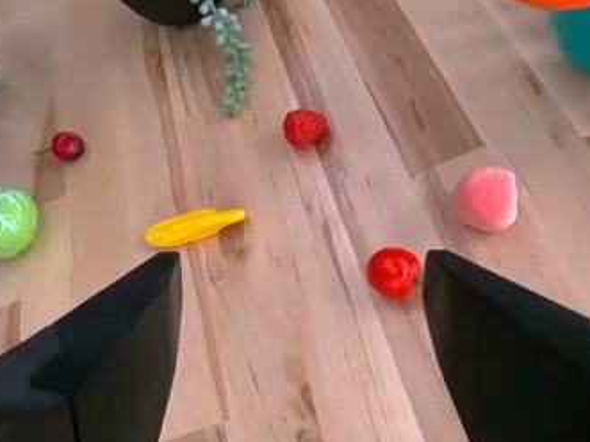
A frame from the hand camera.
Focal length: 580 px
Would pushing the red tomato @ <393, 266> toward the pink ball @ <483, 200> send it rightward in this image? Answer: yes
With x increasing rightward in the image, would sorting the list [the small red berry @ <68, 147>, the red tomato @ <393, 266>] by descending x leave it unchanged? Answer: no
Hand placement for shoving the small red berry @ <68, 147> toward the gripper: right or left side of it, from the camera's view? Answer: left
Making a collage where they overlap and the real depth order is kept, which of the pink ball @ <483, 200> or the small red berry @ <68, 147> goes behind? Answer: the small red berry
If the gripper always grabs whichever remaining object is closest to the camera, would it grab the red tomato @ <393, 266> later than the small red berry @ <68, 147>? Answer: no
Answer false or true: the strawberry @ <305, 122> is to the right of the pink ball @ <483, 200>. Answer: false
